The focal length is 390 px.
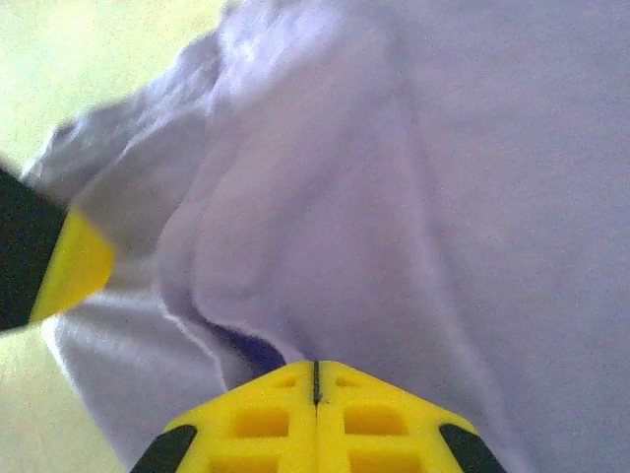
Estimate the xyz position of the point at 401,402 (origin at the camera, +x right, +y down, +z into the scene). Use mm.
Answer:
(17, 30, 71)

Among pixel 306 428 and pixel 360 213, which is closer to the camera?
pixel 306 428

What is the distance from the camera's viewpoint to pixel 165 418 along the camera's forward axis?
14.5 centimetres

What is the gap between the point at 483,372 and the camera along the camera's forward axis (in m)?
0.126

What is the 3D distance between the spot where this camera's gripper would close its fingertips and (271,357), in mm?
47

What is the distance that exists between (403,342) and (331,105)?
9.7 centimetres

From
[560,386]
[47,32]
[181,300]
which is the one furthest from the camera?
[47,32]

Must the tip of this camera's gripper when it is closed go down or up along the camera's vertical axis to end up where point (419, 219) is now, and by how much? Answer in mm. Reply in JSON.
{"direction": "up", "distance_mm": 42}

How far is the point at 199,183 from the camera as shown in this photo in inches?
6.34

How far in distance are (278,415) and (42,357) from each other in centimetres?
14.5

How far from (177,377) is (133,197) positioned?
0.080 metres

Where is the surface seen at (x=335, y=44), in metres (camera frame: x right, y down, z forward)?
(0.011, -0.082, 0.164)

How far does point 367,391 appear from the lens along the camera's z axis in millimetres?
75

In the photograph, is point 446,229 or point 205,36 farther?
point 205,36

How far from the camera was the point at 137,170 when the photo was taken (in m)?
0.174

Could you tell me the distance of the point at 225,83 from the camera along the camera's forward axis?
17.2cm

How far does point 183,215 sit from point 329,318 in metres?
0.072

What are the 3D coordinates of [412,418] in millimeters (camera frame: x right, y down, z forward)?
(17, 31, 65)

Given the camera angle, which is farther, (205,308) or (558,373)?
(205,308)

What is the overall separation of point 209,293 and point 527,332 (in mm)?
112

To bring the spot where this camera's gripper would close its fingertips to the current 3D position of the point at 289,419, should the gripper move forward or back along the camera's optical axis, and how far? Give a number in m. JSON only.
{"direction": "back", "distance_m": 0.025}

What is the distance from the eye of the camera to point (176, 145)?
6.78 inches

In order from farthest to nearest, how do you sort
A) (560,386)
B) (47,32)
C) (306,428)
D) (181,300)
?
1. (47,32)
2. (181,300)
3. (560,386)
4. (306,428)

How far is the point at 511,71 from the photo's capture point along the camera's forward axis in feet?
0.474

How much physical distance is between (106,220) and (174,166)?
0.125 ft

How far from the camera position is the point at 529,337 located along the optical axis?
12.6 cm

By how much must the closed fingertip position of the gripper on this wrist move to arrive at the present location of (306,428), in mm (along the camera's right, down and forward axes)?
(-2, -4, -30)
